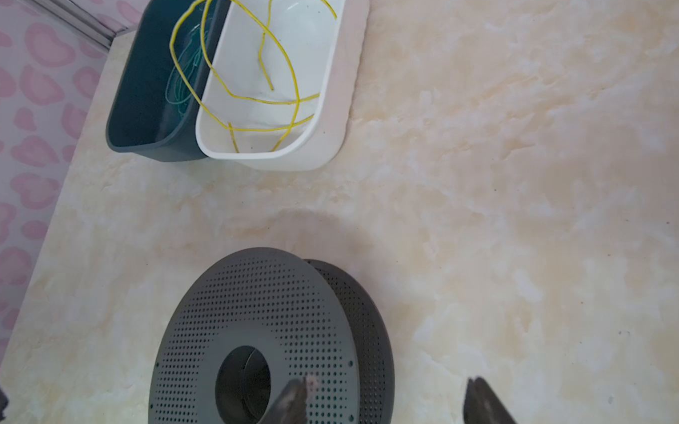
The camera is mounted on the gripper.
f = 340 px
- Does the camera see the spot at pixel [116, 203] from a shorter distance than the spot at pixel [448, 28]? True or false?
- False
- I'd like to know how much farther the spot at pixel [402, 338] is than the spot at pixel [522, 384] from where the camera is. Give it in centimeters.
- Roughly 5.2 cm
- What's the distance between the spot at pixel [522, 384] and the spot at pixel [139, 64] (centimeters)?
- Roughly 58.6 cm
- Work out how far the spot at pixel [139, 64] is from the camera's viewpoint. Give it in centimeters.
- Roughly 51.3 cm
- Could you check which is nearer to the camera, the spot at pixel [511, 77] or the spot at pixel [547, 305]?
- The spot at pixel [547, 305]
